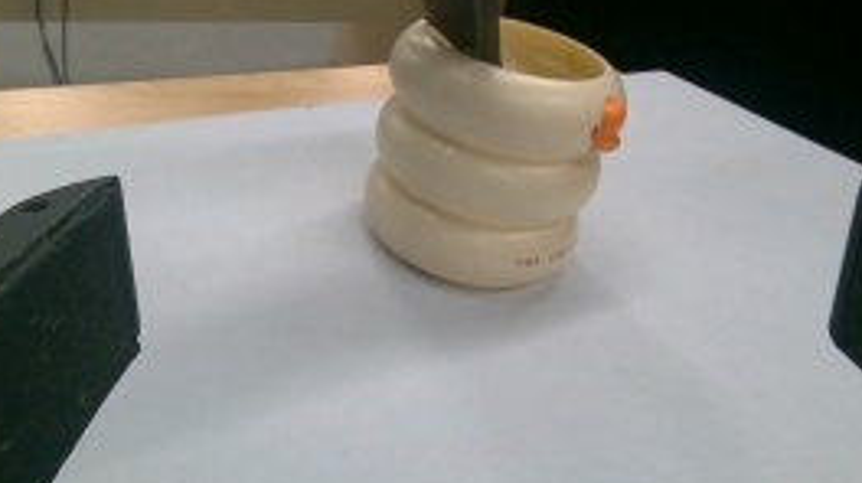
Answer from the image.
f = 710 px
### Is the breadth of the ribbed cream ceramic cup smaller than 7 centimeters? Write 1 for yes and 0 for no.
0

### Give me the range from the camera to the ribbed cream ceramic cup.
Approximately 27.5 centimeters.

